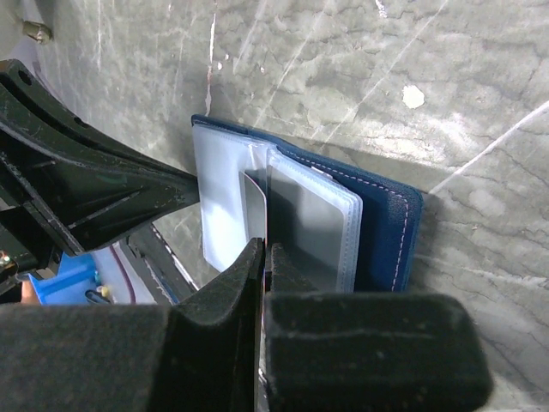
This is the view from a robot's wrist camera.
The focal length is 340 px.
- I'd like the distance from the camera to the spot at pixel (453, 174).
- Approx. 106 mm.
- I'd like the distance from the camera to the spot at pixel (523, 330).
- Approx. 103 mm.
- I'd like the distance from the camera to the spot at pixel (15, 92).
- Approx. 156 mm.
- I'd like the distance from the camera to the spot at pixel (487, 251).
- Approx. 105 mm.
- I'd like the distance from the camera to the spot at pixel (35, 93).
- Approx. 165 mm.
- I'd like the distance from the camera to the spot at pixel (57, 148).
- Approx. 155 mm.
